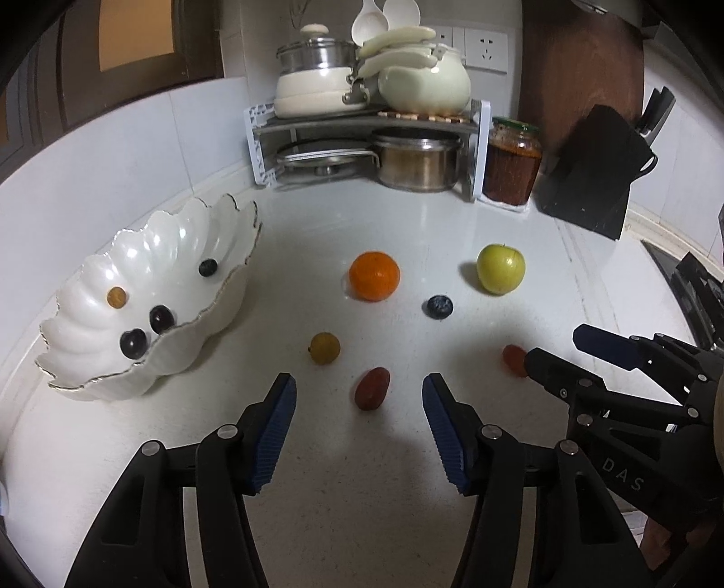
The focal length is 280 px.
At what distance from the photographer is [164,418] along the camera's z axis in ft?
0.540

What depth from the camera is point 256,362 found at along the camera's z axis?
203 millimetres

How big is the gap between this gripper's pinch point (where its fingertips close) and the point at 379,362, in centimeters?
7.1

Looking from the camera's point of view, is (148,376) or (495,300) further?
(495,300)

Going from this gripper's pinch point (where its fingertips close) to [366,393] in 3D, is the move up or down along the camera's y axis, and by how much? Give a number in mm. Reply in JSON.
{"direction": "down", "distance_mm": 20}

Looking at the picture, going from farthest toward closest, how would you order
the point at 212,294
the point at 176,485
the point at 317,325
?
the point at 212,294 > the point at 317,325 > the point at 176,485

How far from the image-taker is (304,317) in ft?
0.773

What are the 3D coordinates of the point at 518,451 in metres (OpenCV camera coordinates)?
(0.046, 0.041, 0.062)

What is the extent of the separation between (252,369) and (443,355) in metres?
0.146

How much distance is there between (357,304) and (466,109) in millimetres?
404

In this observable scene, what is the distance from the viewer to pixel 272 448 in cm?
7.7

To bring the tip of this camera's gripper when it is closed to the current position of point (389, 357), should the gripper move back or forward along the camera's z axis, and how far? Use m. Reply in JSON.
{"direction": "forward", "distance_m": 0.073}

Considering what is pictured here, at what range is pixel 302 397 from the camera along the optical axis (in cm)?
18.2

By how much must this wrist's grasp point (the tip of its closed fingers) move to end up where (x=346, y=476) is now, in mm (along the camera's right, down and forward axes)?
(-7, 65, 11)

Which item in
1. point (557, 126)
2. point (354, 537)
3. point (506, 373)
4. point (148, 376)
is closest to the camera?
point (354, 537)

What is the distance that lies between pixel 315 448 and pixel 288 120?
461mm

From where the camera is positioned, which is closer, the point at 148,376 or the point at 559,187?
the point at 148,376

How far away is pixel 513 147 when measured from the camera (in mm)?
317

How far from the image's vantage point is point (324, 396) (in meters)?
0.182

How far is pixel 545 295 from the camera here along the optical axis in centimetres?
24.1

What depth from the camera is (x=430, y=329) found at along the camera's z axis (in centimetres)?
22.0

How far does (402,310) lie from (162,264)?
0.303 metres

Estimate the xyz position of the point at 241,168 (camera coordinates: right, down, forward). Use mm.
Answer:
(-232, -275, 470)

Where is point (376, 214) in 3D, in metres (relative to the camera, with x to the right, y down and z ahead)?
(0.025, -0.129, 0.371)

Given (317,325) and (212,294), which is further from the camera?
(212,294)

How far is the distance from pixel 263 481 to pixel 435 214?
378mm

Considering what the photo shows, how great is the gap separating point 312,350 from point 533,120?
1.789ft
